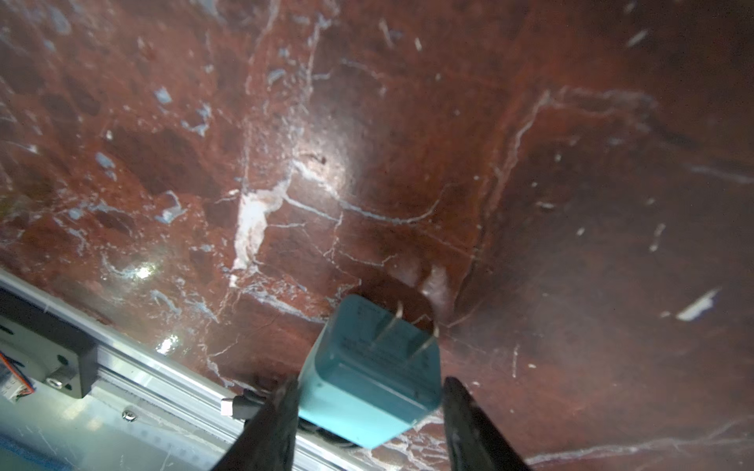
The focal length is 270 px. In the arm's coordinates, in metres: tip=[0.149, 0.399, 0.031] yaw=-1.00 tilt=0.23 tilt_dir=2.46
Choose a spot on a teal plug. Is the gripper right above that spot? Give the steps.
Teal plug: pixel (371, 367)
Going straight down, the gripper lands at: (364, 389)
Gap right in the picture ≈ 0.003 m
Gap up in the picture ≈ 0.019 m
Picture right, in the arm's axes = (cos(yaw), sin(yaw)) = (cos(-1.00), sin(-1.00)) = (0.540, -0.841)
Picture up, in the arm's axes = (-sin(yaw), cos(yaw)) = (0.841, 0.540)
Move = gap right × picture right + gap up × picture up = 0.003 × (0.540, -0.841) + 0.019 × (0.841, 0.540) = (0.018, 0.008) m
Target = tip + move = (0.149, 0.399) + (0.018, 0.008) = (0.167, 0.407) m
Distance to move = √(0.018² + 0.008²) = 0.01970 m
Lined up (within 0.02 m)? 0.01970 < 0.02, so yes
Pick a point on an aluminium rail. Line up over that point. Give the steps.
Aluminium rail: pixel (163, 379)
Going straight down, the gripper lands at: (364, 389)
Gap right in the picture ≈ -0.133 m
Gap up in the picture ≈ -0.065 m, after correcting for the viewing angle (in raw pixels, the point is above the landing spot)
Picture right, in the arm's axes = (cos(yaw), sin(yaw)) = (cos(-1.00), sin(-1.00)) = (0.540, -0.841)
Picture up, in the arm's axes = (-sin(yaw), cos(yaw)) = (0.841, 0.540)
Move = gap right × picture right + gap up × picture up = -0.133 × (0.540, -0.841) + (-0.065) × (0.841, 0.540) = (-0.126, 0.077) m
Target = tip + move = (0.149, 0.399) + (-0.126, 0.077) = (0.023, 0.476) m
Distance to move = √((-0.126)² + 0.077²) = 0.148 m
Lined up before moving (within 0.02 m)? 0.148 ≥ 0.02, so no
